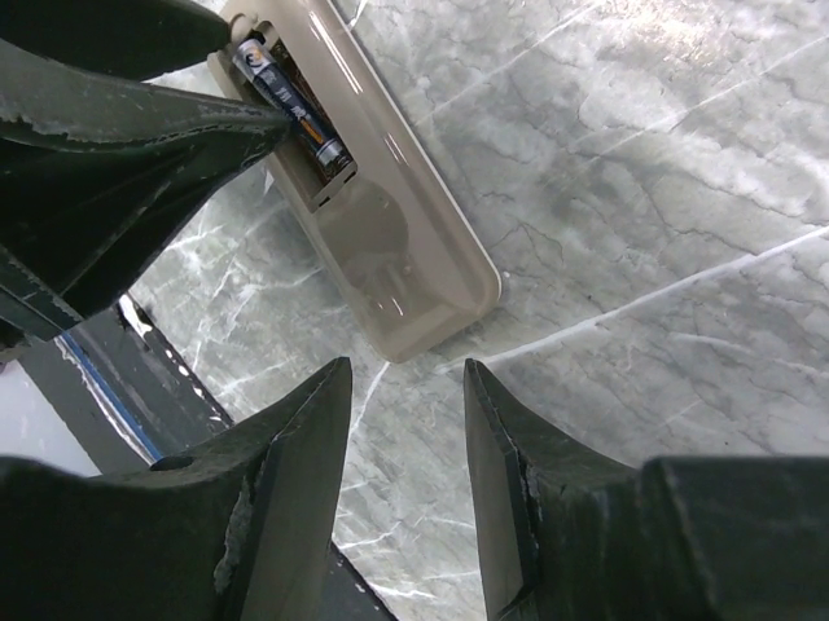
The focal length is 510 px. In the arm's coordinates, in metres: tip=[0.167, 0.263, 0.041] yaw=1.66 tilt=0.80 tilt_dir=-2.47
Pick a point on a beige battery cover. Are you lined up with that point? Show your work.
Beige battery cover: pixel (407, 261)
Going straight down, the gripper lands at: (429, 357)
Error right in the image ~ -0.004 m
Error up in the image ~ 0.032 m
Image right, in the arm's axes = (cos(yaw), sin(yaw)) = (cos(1.66), sin(1.66)) = (-0.089, 0.996)
Image up, in the arm's axes = (-sin(yaw), cos(yaw)) = (-0.996, -0.089)
Move = error right * image right + error up * image up = -0.004 * (-0.089, 0.996) + 0.032 * (-0.996, -0.089) = (-0.032, -0.007) m
Target = tip + move = (0.167, 0.263) + (-0.032, -0.007) = (0.135, 0.256) m
Distance to move = sqrt((-0.032)**2 + (-0.007)**2) = 0.033 m
Lined up (within 0.02 m)? 0.033 >= 0.02, so no
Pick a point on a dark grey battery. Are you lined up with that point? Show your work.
Dark grey battery: pixel (254, 61)
Going straight down, the gripper lands at: (429, 357)
Error right in the image ~ -0.055 m
Error up in the image ~ 0.090 m
Image right, in the arm's axes = (cos(yaw), sin(yaw)) = (cos(1.66), sin(1.66)) = (-0.089, 0.996)
Image up, in the arm's axes = (-sin(yaw), cos(yaw)) = (-0.996, -0.089)
Move = error right * image right + error up * image up = -0.055 * (-0.089, 0.996) + 0.090 * (-0.996, -0.089) = (-0.085, -0.063) m
Target = tip + move = (0.167, 0.263) + (-0.085, -0.063) = (0.082, 0.200) m
Distance to move = sqrt((-0.085)**2 + (-0.063)**2) = 0.106 m
Lined up (within 0.02 m)? 0.106 >= 0.02, so no
